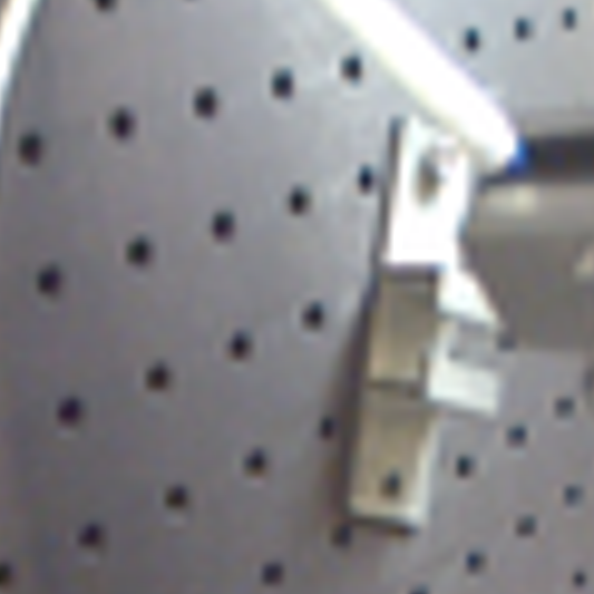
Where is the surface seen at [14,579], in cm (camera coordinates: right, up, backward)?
(-6.7, -5.1, -23.7)

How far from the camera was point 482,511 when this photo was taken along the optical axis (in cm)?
32.4

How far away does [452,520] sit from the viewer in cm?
31.6

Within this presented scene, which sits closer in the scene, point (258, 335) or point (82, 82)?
point (82, 82)

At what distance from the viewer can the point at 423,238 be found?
298 mm

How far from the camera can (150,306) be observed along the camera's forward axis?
0.255m

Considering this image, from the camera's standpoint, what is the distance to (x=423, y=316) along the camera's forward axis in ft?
0.928

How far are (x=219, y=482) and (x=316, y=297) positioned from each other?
0.048m

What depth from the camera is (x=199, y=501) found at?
0.264 m

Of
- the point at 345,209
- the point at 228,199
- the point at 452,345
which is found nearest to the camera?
the point at 228,199

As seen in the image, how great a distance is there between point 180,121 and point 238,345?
1.96 inches

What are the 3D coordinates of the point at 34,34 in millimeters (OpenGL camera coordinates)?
(-62, 47, -235)

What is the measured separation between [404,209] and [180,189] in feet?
0.230

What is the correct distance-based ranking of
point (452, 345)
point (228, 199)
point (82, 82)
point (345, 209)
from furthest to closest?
point (452, 345) → point (345, 209) → point (228, 199) → point (82, 82)

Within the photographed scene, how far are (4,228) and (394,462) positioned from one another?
0.126 metres

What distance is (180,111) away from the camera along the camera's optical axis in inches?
10.17

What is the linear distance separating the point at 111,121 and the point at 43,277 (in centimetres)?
3.5

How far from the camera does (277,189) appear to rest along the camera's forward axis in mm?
276

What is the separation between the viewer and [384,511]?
0.969 feet

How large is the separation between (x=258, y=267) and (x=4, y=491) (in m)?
0.081

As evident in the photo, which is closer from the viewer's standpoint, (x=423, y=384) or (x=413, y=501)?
(x=423, y=384)

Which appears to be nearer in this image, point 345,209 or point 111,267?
point 111,267

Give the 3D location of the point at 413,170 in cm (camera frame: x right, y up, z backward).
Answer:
(3.4, 2.8, -29.7)
